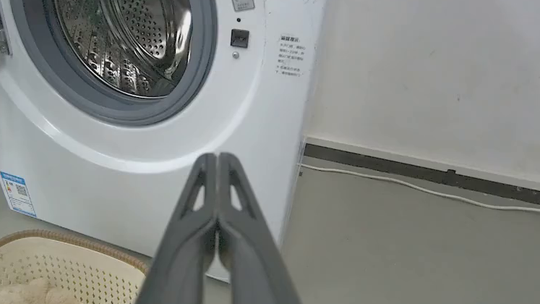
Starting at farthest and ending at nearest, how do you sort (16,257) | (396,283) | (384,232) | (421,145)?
1. (421,145)
2. (384,232)
3. (396,283)
4. (16,257)

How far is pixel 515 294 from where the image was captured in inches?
31.22

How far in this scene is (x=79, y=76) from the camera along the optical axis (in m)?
0.580

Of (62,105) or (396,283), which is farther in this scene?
(396,283)

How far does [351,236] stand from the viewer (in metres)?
0.877

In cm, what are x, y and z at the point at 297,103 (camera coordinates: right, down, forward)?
(3.3, -6.1, 45.6)

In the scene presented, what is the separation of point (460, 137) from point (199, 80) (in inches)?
31.00

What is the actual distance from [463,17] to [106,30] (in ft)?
2.591

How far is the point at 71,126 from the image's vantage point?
1.921 ft

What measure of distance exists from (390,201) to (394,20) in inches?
17.94

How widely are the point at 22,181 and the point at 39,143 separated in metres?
0.136

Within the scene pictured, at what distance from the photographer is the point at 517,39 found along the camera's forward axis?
86.8 centimetres

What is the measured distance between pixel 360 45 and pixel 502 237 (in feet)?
1.864

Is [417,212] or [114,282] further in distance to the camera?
[417,212]

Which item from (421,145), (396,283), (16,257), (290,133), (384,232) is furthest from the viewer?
(421,145)

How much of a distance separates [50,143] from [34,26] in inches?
8.05

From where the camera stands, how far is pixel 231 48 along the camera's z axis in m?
0.457

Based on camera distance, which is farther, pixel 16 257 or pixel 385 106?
pixel 385 106

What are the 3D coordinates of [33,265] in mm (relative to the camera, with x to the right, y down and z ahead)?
(-408, 199, 564)

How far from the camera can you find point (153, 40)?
846mm

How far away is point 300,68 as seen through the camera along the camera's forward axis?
1.420 feet

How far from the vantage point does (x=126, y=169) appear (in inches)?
23.04

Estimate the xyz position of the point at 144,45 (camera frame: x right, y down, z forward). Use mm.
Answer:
(-309, -267, 846)
